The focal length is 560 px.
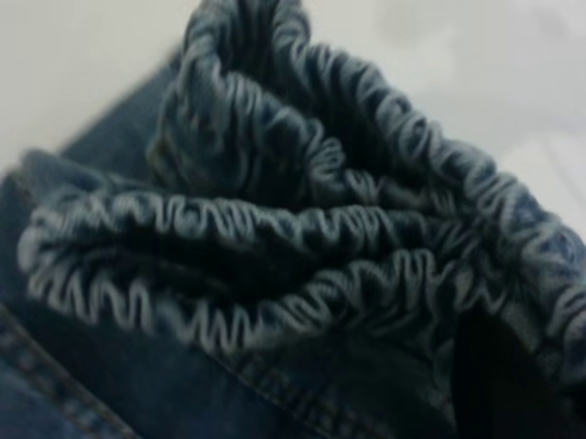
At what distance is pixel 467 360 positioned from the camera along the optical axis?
11.5cm

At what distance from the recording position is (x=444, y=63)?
38.8 cm

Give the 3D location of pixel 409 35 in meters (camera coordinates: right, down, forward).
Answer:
(0.076, -0.132, 0.390)

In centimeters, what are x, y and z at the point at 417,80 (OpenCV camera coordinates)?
(8.1, -10.0, 38.6)

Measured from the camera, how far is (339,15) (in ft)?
1.282

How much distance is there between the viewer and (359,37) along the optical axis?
15.27 inches

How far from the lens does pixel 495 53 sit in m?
0.390

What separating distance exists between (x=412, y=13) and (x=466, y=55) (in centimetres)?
4.8

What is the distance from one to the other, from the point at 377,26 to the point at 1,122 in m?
0.247

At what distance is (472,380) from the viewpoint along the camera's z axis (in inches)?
4.34

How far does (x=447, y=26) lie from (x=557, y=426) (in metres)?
0.357

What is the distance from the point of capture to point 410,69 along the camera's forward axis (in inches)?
15.22

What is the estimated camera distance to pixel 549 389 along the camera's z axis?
0.097 meters

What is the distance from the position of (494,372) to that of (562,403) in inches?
0.46
